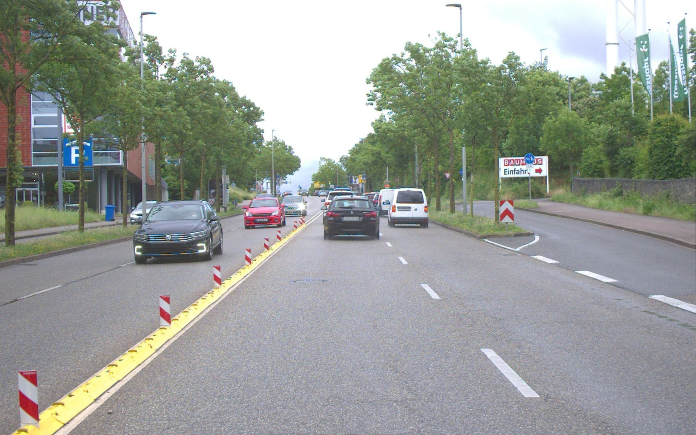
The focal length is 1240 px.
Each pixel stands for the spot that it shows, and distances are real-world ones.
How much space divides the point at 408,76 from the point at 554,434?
5586 centimetres

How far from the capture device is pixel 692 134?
5818 centimetres

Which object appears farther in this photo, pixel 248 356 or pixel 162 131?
pixel 162 131

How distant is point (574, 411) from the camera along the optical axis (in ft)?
29.6

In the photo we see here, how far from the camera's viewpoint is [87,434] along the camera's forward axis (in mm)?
8048

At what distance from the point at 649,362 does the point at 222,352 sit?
13.3ft

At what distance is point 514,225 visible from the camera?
43734 mm

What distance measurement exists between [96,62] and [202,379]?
94.5 ft

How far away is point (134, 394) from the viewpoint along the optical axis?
31.6 ft

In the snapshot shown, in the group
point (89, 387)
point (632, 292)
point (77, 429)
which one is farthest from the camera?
point (632, 292)

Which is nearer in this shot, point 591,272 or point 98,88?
point 591,272

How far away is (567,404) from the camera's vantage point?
9.37 m

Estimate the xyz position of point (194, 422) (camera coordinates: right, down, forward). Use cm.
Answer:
(-104, 143, 850)

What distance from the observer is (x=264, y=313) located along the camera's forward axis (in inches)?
647

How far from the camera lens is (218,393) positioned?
32.0 ft

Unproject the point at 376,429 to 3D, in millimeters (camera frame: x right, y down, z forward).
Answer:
(207, 1426, 8246)

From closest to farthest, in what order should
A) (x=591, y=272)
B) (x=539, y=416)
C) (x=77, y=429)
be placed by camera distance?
(x=77, y=429)
(x=539, y=416)
(x=591, y=272)

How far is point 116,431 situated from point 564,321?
8340mm

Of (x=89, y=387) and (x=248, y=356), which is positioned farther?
(x=248, y=356)

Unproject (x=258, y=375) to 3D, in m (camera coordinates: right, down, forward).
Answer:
(-0.75, 1.38, 10.63)

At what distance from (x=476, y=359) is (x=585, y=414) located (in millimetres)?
2809

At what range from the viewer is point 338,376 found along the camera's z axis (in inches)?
418

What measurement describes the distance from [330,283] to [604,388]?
11.7 meters
